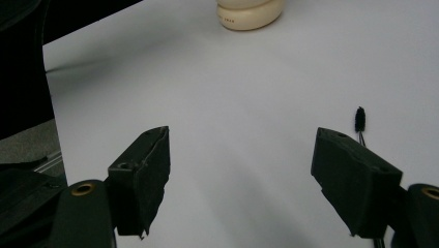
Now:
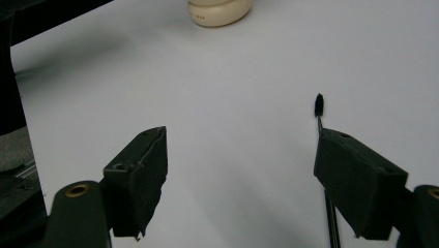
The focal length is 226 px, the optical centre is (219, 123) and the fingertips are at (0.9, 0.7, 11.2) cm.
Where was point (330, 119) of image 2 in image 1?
[372, 135]
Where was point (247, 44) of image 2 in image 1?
[278, 50]
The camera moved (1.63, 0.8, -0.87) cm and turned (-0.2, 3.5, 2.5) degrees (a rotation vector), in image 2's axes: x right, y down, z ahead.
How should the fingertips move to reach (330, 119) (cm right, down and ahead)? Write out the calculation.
Match in image 1: (372, 135)
Lens distortion: small
Without the rotation = (372, 135) rotated by (0.2, -3.5, -2.5) degrees = (353, 128)
Disparity in x = 353 - 330 = 23 px
Pixels from centre = 353 - 219 = 134 px
Depth = (focal length * move right - pixels from centre * move ahead) / disparity = (226 * 1.63 - 134 * (-0.87)) / 23 = (368.38 - (-116.58)) / 23 = 484.96 / 23 = 21.1 cm
Right of the camera = (x - centre x) * depth / focal length = (330 - 219) * 21.1 / 226 = 10.4 cm
Down from the camera = (y - centre y) * depth / focal length = (119 - 123) * 21.1 / 226 = -0.4 cm
From the fingertips = (right, down, depth) - fingertips = (10.4, -0.4, 21.1) - (0.9, 0.7, 11.2) = (9.5, -1.1, 9.9) cm
Between the fingers? no
